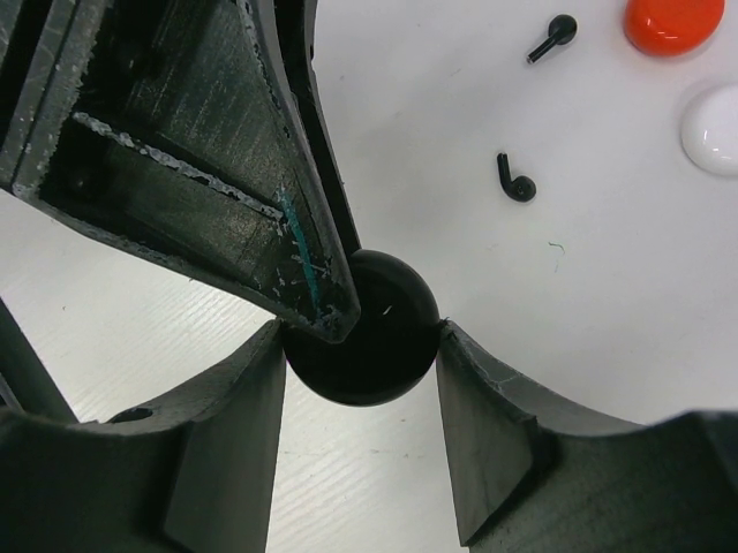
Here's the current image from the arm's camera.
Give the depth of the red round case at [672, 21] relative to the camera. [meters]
0.249 m.

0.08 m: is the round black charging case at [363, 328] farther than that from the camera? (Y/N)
Y.

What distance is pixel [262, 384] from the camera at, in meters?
0.107 m.

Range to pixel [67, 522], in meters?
0.044 m.

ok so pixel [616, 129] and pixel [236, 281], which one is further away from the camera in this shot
Pixel [616, 129].

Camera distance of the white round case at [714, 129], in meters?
0.245 m.

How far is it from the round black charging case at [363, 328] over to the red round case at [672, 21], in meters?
0.261 m.

